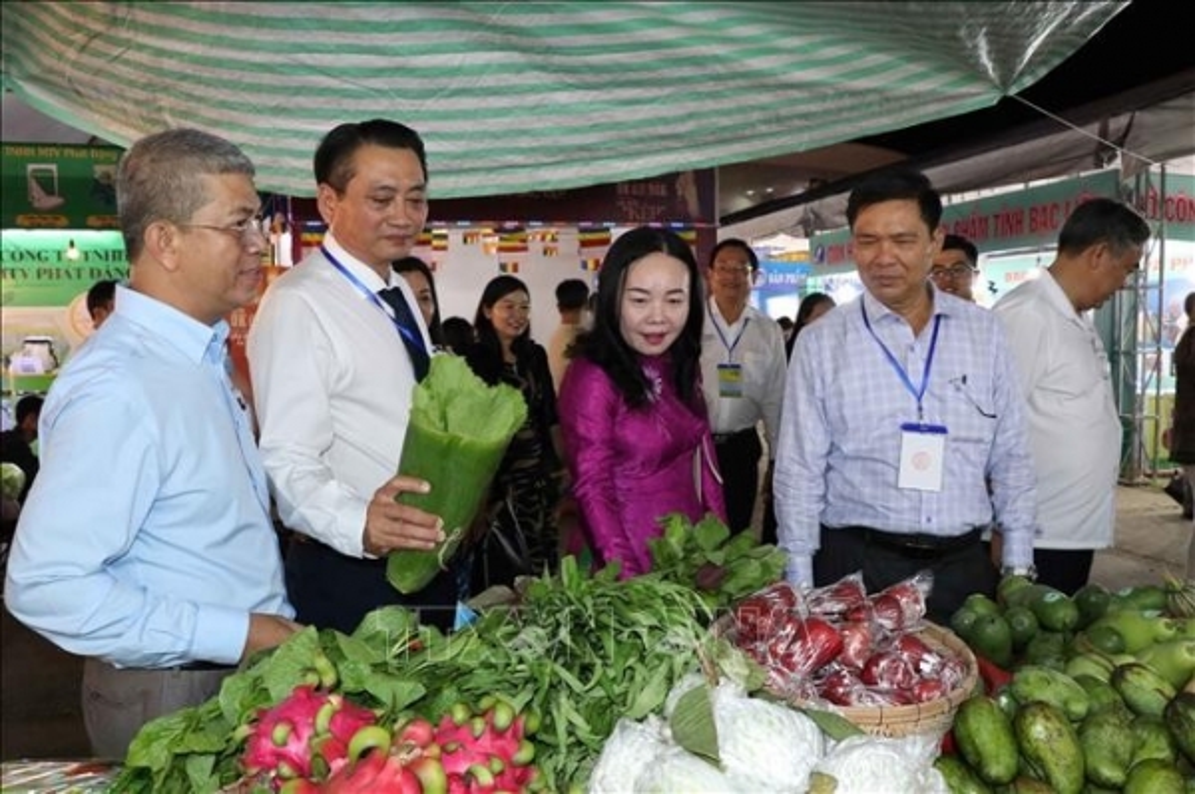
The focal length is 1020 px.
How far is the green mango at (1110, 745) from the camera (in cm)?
153.5
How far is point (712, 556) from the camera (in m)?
1.967
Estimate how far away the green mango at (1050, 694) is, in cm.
163.0
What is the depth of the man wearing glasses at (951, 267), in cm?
498.4
